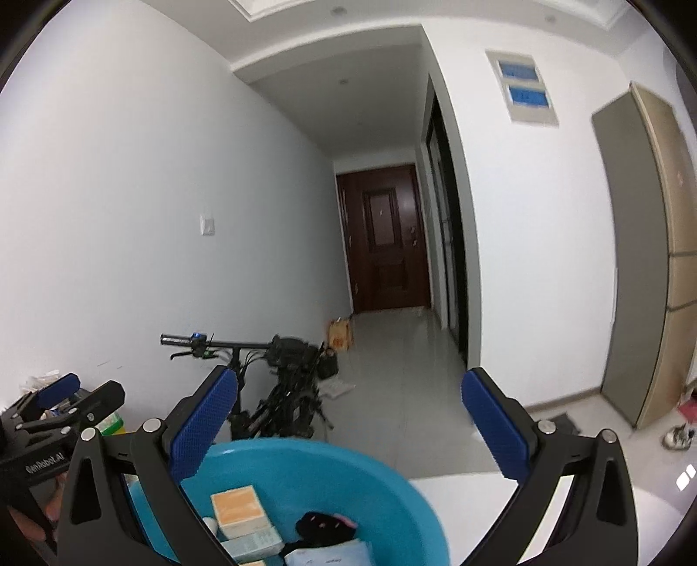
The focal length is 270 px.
please estimate depth for the spot at <332, 148>
Give it in cm. A rough figure will do. -> 330 centimeters
Taking 700 centimeters as the threshold, is the spot at <360, 265> beyond it from the camera? -> no
Along the viewing direction, how far away is the spot at <567, 360> (cm)? A rough figure will do. -> 113 centimeters
Checking: how far is the spot at <333, 379> from my camera right now (cm)? A rough figure will do. -> 216 centimeters
Need depth of the spot at <209, 417> from the camera. Give it in cm. A rough figure will do. -> 8 centimeters
depth from camera for the spot at <228, 332>
Give it in cm. A rough figure will do. -> 129 centimeters
Distance from camera to the spot at <153, 173>: does it exceed 30 centimeters? -> yes
Please compute the straight-line distance between the spot at <209, 417> and the spot at <567, 360>. Give it in cm. A rough figure will do. -> 173 centimeters
